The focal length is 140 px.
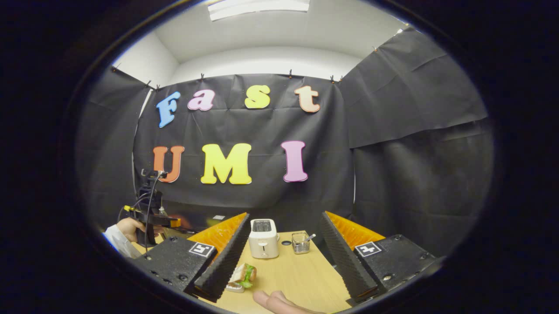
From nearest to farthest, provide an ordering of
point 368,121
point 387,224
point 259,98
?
1. point 387,224
2. point 368,121
3. point 259,98

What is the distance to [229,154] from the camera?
3.019 feet

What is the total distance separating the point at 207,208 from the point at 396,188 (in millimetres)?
1184

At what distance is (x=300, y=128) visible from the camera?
3.261 ft

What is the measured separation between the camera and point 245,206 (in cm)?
88.1

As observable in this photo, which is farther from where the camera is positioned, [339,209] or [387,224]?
[339,209]

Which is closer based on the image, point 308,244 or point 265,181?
point 308,244

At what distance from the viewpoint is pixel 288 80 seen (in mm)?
1057

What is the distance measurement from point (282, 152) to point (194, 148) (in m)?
0.644

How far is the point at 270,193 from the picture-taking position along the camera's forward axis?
913mm

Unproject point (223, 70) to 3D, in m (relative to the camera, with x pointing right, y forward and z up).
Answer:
(-0.544, 0.999, 0.977)

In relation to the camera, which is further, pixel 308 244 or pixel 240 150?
pixel 240 150

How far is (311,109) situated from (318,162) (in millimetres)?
471

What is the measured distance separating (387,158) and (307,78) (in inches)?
40.04

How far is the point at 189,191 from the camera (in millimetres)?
818

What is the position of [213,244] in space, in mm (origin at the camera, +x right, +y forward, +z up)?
(-49, 76, -69)

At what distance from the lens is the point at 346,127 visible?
3.307 feet

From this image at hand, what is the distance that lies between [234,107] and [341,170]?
38.13 inches

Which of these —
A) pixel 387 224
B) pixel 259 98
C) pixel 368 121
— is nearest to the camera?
pixel 387 224

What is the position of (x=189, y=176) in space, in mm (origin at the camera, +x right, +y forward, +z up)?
(-647, 838, -133)

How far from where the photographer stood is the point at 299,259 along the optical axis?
48.3cm

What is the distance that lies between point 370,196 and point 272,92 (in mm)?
1134

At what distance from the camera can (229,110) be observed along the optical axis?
95.8cm
